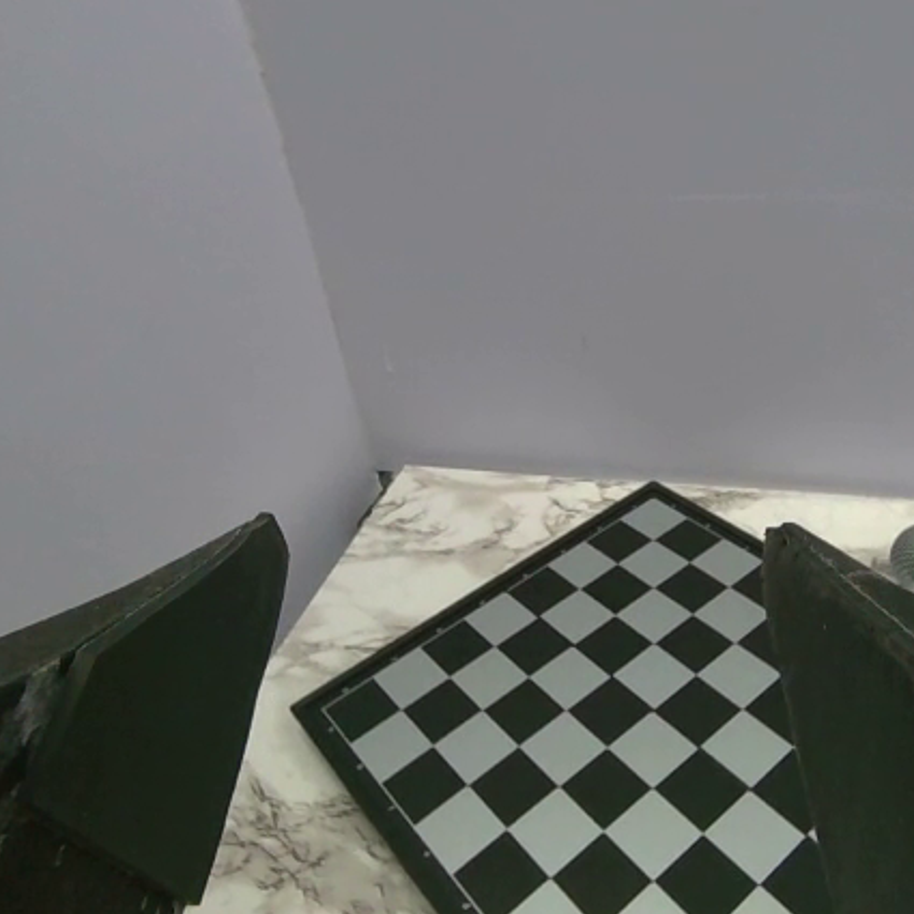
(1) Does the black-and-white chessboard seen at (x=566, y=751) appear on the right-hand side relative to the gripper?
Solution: Yes.
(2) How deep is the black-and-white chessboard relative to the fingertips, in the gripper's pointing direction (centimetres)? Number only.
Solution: 8.6
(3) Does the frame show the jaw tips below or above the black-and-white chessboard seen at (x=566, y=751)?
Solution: Above.
